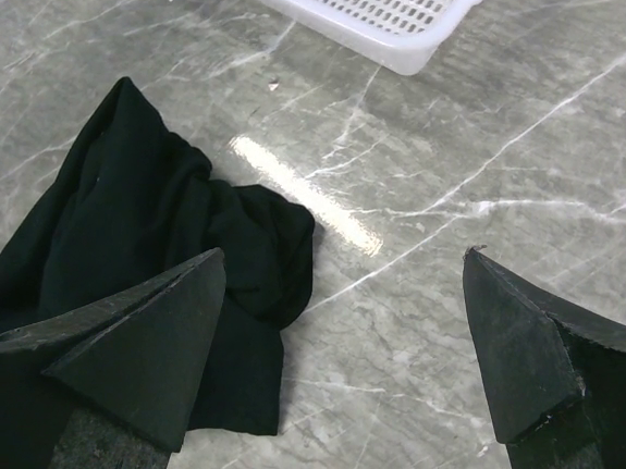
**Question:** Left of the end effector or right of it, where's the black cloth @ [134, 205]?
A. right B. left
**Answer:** B.

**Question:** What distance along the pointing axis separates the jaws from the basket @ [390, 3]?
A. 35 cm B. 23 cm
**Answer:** A.

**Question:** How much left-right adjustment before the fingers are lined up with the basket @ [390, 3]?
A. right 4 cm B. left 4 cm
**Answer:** A.

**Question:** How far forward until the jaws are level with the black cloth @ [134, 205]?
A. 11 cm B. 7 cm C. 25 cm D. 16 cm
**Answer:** A.

